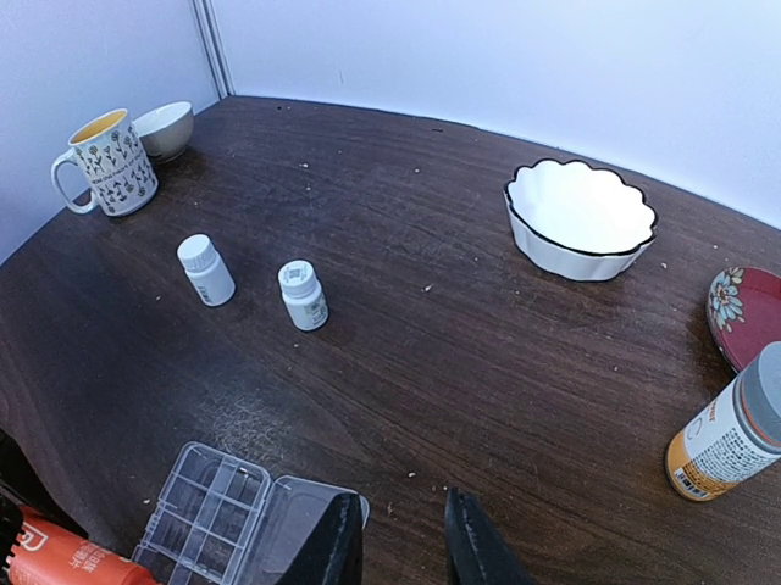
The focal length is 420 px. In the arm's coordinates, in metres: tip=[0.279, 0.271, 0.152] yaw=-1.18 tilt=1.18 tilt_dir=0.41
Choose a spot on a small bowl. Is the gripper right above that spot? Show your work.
Small bowl: at (581, 224)
Where the gripper would land: (422, 565)
Error right in the picture ≈ 0.164 m
Error up in the picture ≈ 0.269 m
Picture right, in the arm's axes = (cos(yaw), sin(yaw)) = (cos(-1.18), sin(-1.18)) = (0.381, -0.925)
Picture up, in the arm's axes = (-sin(yaw), cos(yaw)) = (0.925, 0.381)
Move = error right × picture right + error up × picture up = 0.164 × (0.381, -0.925) + 0.269 × (0.925, 0.381) = (0.311, -0.049) m
New position = tip + move = (0.279, 0.271) + (0.311, -0.049) = (0.590, 0.222) m
Length of the move = √(0.311² + (-0.049)²) = 0.315 m
Lined up (within 0.02 m)? 0.315 ≥ 0.02, so no
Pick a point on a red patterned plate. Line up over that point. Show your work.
Red patterned plate: at (745, 297)
Where the gripper would land: (422, 565)
Error right in the picture ≈ 0.308 m
Error up in the picture ≈ 0.166 m
Picture right, in the arm's axes = (cos(yaw), sin(yaw)) = (cos(-1.18), sin(-1.18)) = (0.381, -0.925)
Picture up, in the arm's axes = (-sin(yaw), cos(yaw)) = (0.925, 0.381)
Move = error right × picture right + error up × picture up = 0.308 × (0.381, -0.925) + 0.166 × (0.925, 0.381) = (0.271, -0.222) m
New position = tip + move = (0.279, 0.271) + (0.271, -0.222) = (0.550, 0.049) m
Length of the move = √(0.271² + (-0.222)²) = 0.350 m
Already lined up (within 0.02 m)? 0.350 ≥ 0.02, so no
